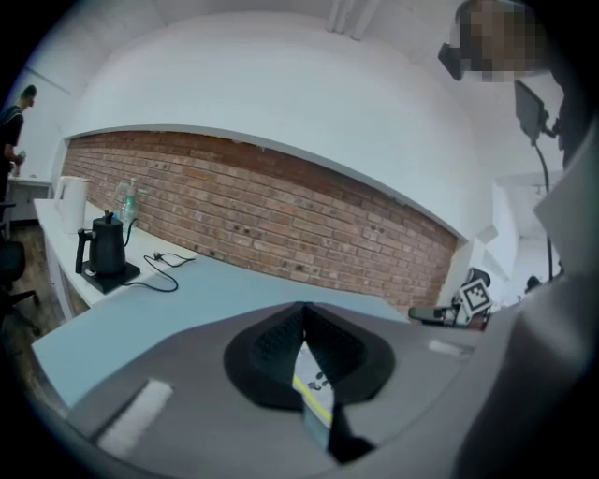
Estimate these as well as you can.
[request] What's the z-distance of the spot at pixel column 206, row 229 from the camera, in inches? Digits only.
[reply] 27.3
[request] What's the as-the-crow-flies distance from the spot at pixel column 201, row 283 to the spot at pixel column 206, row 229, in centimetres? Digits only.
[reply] 35.1
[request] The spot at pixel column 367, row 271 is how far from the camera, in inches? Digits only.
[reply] 33.4
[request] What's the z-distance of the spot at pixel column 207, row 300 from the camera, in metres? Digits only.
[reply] 0.385
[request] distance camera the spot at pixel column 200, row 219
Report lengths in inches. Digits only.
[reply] 26.9
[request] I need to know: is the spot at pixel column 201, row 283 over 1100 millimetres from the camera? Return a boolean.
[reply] false
